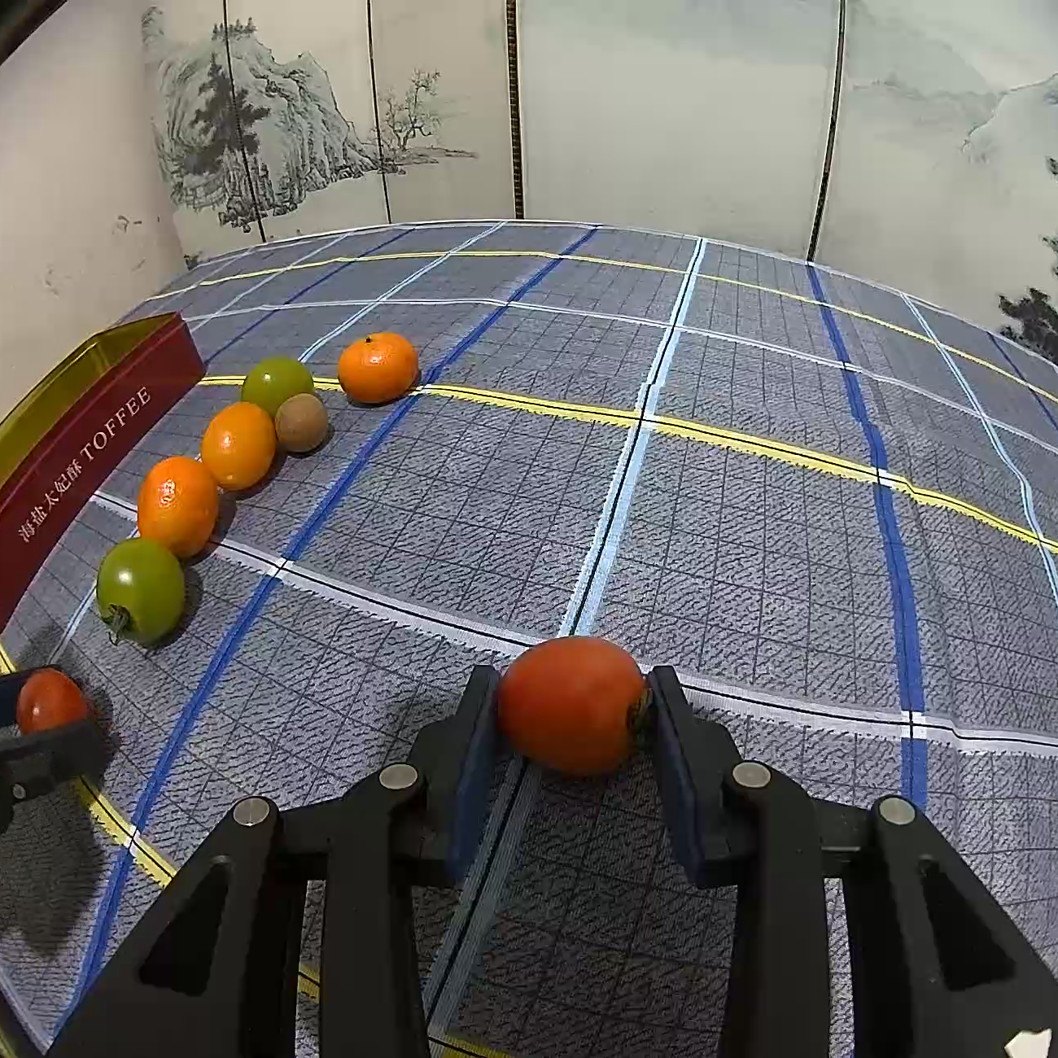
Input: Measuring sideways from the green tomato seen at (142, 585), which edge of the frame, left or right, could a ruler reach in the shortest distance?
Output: left
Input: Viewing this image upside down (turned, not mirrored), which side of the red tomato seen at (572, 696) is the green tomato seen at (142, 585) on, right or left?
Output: right
